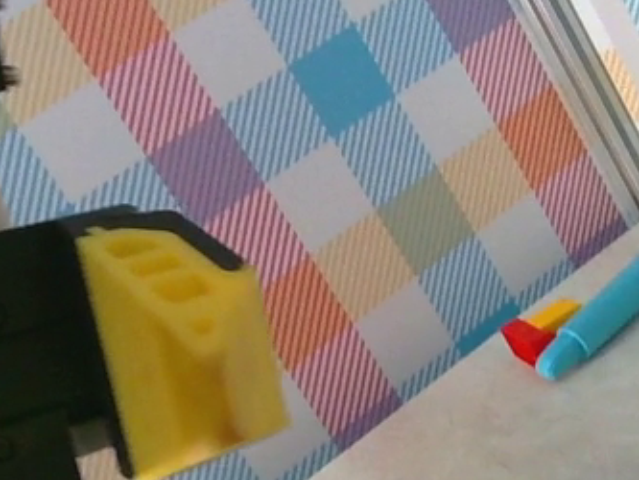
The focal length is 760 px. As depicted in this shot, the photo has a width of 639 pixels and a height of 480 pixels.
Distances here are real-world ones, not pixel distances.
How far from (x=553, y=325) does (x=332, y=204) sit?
0.851ft

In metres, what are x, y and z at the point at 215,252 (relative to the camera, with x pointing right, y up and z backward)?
(-0.021, -0.003, -0.154)

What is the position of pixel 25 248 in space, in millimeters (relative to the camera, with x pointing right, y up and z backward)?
(-68, -2, -170)

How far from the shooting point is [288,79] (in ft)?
2.585

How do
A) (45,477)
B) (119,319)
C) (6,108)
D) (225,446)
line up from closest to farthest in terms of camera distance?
(225,446)
(119,319)
(45,477)
(6,108)

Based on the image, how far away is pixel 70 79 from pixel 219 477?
41.9 cm

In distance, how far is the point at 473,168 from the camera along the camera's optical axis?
0.858 metres

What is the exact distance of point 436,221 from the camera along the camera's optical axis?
0.841m

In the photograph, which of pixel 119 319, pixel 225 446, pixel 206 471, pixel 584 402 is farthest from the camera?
pixel 206 471

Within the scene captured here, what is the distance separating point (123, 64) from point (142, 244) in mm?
614

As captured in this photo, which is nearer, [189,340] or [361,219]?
[189,340]

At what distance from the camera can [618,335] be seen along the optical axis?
638mm

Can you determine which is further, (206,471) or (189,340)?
(206,471)

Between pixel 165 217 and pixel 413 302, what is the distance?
26.54 inches

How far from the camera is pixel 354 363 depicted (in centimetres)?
80.1

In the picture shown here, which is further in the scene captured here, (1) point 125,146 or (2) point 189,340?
(1) point 125,146

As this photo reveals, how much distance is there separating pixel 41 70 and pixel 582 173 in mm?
605

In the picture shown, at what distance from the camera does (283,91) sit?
0.786 meters

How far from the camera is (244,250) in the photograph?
0.765 metres

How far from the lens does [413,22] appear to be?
2.752ft

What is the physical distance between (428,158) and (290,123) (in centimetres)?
16.0

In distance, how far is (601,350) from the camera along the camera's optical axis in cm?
63.0

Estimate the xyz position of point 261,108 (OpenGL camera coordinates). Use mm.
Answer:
(-60, 133, -777)
